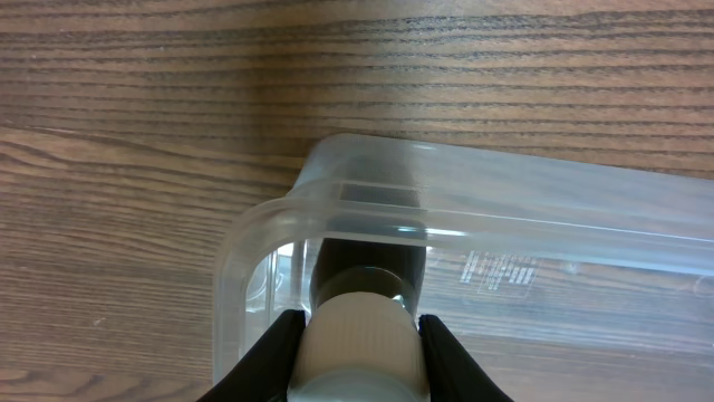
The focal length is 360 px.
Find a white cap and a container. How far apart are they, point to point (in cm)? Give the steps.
White cap: at (360, 355), depth ≈ 7.1 cm
Container: at (569, 243), depth ≈ 19.2 cm
Gap in the image plane ≈ 11.2 cm
Depth gap = 19.2 - 7.1 = 12.1 cm
Straight-line distance = √(gap in the image plane² + depth gap²) = √(11.2² + 12.1²) = 16.5 cm
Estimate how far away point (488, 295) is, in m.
0.209
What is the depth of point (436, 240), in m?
0.188
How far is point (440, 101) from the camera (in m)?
0.161
